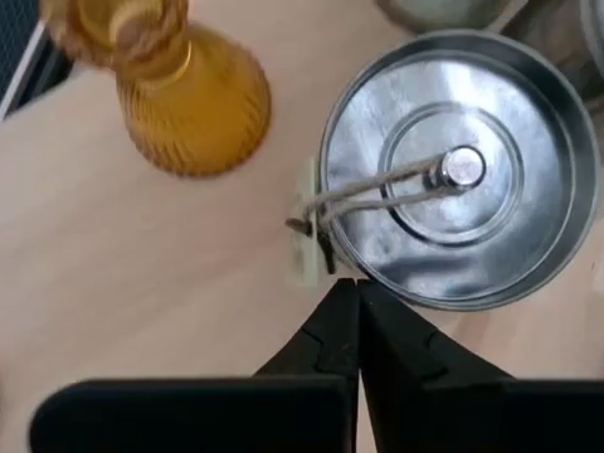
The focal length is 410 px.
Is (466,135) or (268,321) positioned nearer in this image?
(466,135)

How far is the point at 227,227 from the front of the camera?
0.197m

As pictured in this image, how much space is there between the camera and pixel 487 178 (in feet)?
0.383

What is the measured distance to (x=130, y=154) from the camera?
199 mm

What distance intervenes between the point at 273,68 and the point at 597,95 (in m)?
0.136

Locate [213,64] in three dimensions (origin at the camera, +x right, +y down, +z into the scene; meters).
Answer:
(-0.034, -0.062, 0.159)

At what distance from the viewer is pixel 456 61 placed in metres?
0.118

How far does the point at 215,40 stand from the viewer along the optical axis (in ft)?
0.543

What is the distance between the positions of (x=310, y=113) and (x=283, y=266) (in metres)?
0.075

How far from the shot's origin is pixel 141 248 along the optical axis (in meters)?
0.196

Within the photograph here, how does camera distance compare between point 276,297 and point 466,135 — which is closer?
point 466,135

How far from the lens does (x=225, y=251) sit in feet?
0.643

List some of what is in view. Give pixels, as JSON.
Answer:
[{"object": "amber glass holder", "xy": [185, 93]}, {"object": "paper tag", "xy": [311, 242]}]

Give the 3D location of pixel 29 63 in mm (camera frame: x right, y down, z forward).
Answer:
(-216, -129, 332)

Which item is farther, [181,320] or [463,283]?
[181,320]

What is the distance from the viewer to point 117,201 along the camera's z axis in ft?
0.648

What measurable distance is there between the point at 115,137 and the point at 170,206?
0.043m

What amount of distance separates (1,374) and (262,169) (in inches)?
6.11
